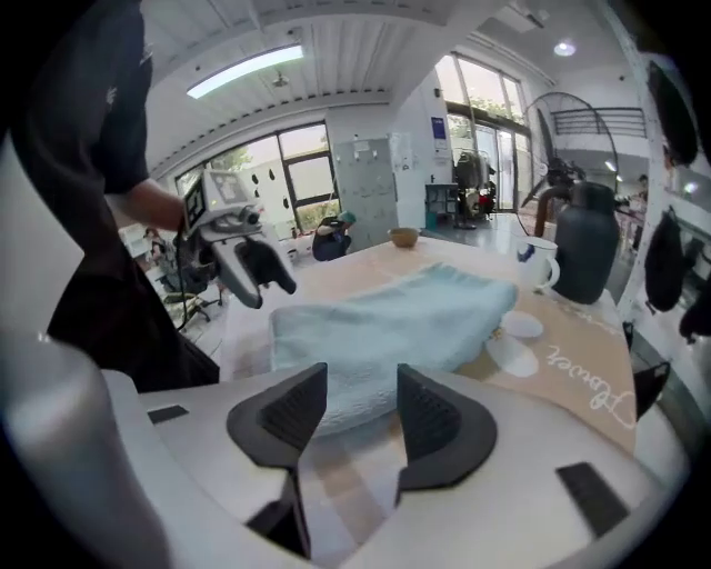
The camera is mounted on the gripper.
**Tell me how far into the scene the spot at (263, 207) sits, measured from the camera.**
About 2.60 metres.

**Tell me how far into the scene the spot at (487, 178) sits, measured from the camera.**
About 2.73 metres.

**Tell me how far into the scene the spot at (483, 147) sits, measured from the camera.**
About 2.88 metres.

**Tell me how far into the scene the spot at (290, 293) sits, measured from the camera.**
About 0.24 metres.

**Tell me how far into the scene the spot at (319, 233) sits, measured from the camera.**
About 2.18 metres.

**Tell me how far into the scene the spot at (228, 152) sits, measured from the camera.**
About 2.37 metres.

